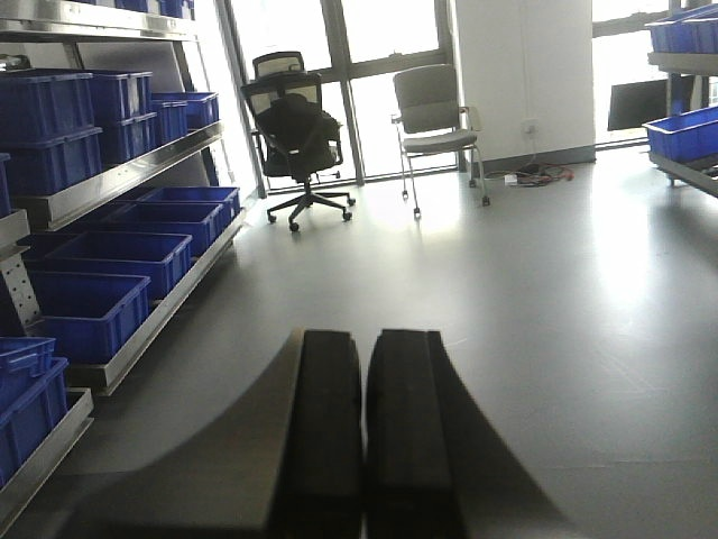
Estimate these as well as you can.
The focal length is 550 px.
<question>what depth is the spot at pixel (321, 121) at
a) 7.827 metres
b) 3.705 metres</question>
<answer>b) 3.705 metres</answer>
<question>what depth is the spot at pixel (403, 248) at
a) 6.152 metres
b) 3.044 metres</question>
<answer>b) 3.044 metres</answer>
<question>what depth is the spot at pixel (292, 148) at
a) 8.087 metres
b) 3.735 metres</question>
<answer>b) 3.735 metres</answer>
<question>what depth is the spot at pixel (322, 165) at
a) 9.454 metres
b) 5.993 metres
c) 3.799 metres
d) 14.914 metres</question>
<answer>c) 3.799 metres</answer>
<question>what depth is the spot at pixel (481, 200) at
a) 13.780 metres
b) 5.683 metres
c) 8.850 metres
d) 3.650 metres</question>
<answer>d) 3.650 metres</answer>
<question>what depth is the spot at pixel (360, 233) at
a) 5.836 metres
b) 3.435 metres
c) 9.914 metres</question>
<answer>b) 3.435 metres</answer>
